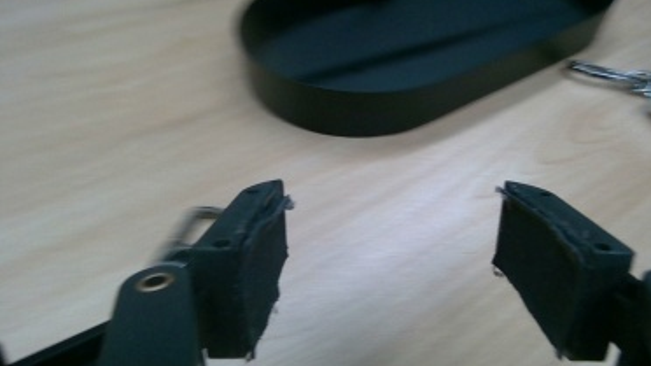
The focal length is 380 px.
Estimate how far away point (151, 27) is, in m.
0.29
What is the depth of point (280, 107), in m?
0.21
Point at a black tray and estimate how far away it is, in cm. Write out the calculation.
Pixel: (378, 49)
Edges: (249, 56), (566, 56)
Span in pixels = 566 − 249 = 317 px
True span ≈ 21.9 cm
Distance = focal length × true span / span in pixels = 380 × 21.9 / 317 = 26.3 cm
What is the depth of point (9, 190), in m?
0.18
